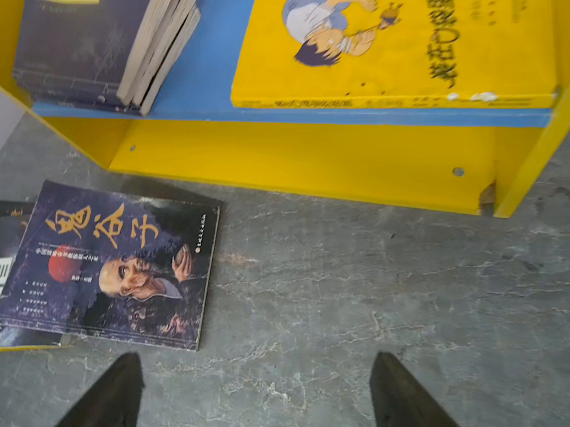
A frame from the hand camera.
Someone sharing the camera's viewpoint is told to glance toward the dark portrait book @ <115, 255>. With 12 o'clock straight ahead, should they glance nearer 3 o'clock or 9 o'clock?

9 o'clock

Turn the photo upside down with a half-turn. Is the yellow cartoon book @ <410, 22> then to the left or right of the dark portrait book @ <115, 255>?

left

If the yellow cartoon book @ <410, 22> gets picked up only if it is not closer to the camera than the dark portrait book @ <115, 255>, does the yellow cartoon book @ <410, 22> get picked up?

no

If the picture were mirrored top-to-bottom, would the yellow cartoon book @ <410, 22> then sit nearer the top edge than the dark portrait book @ <115, 255>?

no

